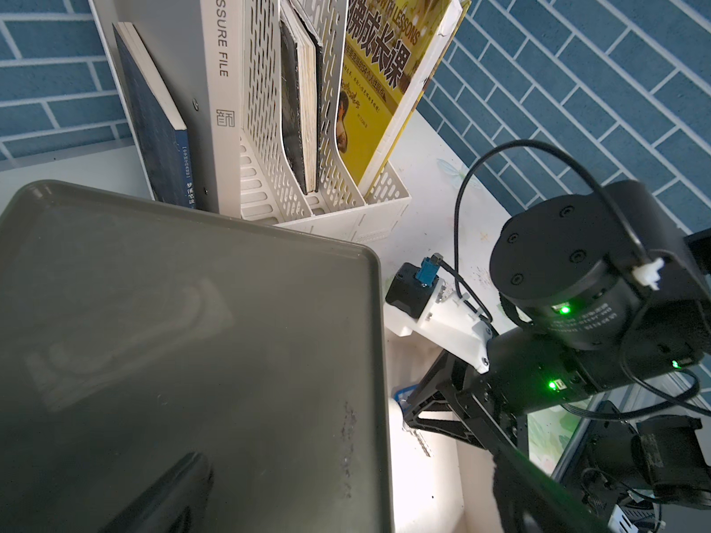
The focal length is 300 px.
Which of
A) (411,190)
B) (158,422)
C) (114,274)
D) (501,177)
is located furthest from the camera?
(501,177)

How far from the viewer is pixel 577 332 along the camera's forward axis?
15.1 cm

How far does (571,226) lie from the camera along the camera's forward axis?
0.147 m

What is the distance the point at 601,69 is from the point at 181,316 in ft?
2.332

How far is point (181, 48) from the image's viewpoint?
218 mm

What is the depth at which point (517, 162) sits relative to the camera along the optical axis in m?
0.673

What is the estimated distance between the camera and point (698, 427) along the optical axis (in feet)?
1.117

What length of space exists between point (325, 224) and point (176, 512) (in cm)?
34.4

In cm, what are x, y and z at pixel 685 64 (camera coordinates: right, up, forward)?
(47.8, 27.3, 46.1)

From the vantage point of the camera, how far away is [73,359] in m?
0.126

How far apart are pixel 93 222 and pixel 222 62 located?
0.122 metres

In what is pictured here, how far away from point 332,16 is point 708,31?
1.688 ft

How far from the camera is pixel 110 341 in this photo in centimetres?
13.4

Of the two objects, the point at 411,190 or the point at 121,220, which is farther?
the point at 411,190

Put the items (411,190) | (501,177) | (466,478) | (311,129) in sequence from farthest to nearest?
(501,177) > (411,190) > (311,129) > (466,478)

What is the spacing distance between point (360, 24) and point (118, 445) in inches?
18.22

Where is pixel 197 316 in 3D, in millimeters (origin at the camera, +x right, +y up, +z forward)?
(-82, -25, 152)

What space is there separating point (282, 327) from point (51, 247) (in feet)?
0.393

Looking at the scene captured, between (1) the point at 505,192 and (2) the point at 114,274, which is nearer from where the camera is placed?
(2) the point at 114,274

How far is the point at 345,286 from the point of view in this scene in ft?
0.628

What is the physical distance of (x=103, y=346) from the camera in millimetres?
132

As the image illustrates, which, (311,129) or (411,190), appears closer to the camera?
(311,129)

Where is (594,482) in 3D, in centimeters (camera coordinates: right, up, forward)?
(33.6, -28.3, 40.7)
